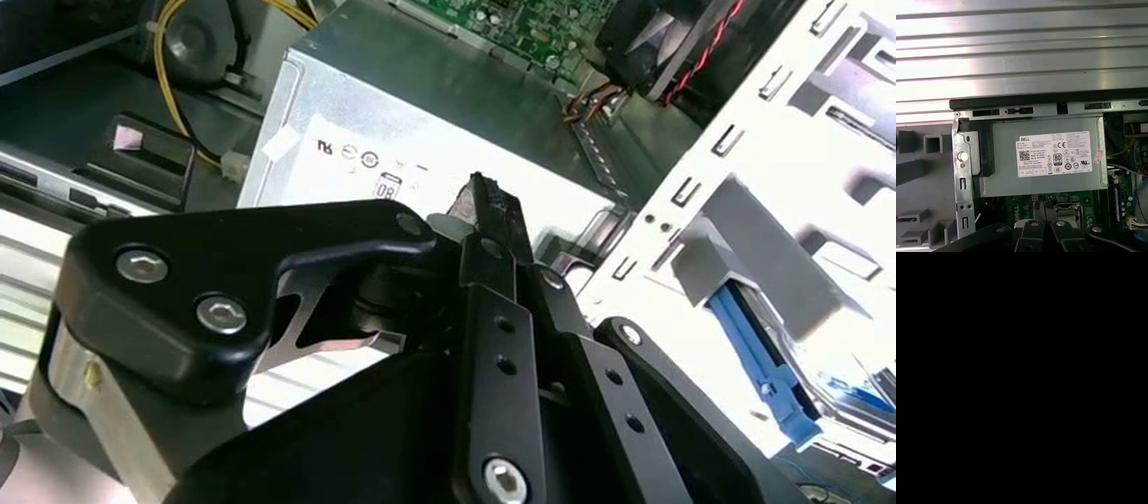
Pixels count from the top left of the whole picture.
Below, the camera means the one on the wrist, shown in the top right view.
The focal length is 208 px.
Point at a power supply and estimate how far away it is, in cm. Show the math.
Position in the image: (1047, 158)
Edges: (994, 159), (1103, 151)
Size in the image = sqrt((1103 - 994)^2 + (159 - 151)^2) = 109 px
Real size ≈ 11.3 cm
Depth = focal length * real size / size in the image = 208 * 11.3 / 109 = 21.6 cm
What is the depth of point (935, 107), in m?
0.374
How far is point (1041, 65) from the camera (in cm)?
37.7
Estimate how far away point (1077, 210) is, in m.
0.350
